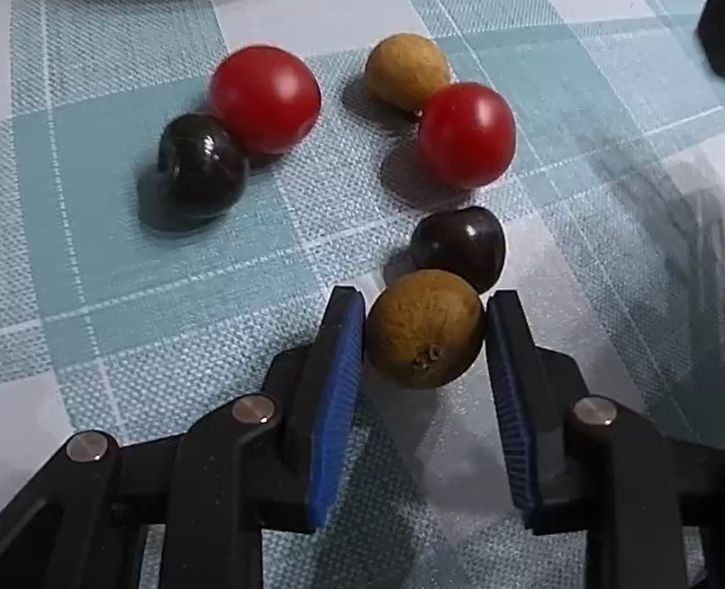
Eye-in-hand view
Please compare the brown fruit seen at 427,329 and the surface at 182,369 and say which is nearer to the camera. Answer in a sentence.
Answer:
Between the surface at 182,369 and the brown fruit seen at 427,329, the nearer to the camera turns out to be the brown fruit seen at 427,329.
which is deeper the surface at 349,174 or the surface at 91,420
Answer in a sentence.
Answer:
Of the pair the surface at 349,174 and the surface at 91,420, the one farther out is the surface at 349,174.
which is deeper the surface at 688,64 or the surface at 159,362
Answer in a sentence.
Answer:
Checking the surface at 688,64 against the surface at 159,362, the farther from the camera turns out to be the surface at 688,64.
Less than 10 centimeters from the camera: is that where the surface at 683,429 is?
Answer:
no
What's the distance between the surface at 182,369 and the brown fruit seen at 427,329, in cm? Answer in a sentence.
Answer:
A straight line from the surface at 182,369 to the brown fruit seen at 427,329 would be 6.7 centimeters long.
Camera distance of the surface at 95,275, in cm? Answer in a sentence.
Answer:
The distance from the camera to the surface at 95,275 is 14.4 centimeters.
